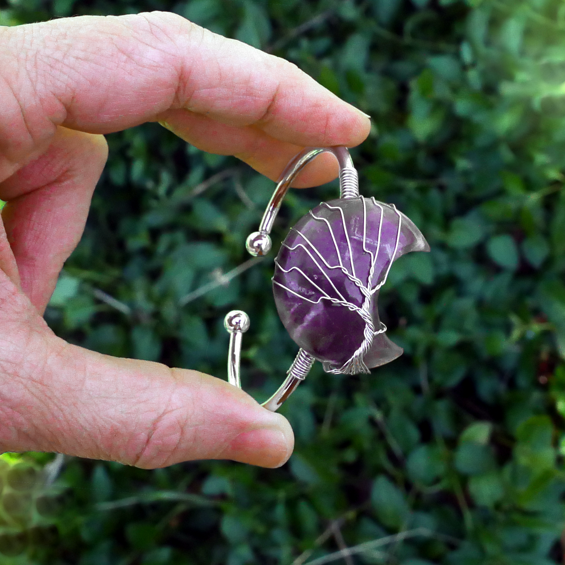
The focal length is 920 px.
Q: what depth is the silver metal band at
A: About 24.3 cm.
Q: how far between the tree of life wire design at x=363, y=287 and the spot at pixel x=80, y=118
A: Estimated: 8.1 cm.
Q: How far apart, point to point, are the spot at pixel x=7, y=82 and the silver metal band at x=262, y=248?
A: Around 7.6 cm, point to point.
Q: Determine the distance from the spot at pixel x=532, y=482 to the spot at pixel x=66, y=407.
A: Around 13.0 cm, point to point.
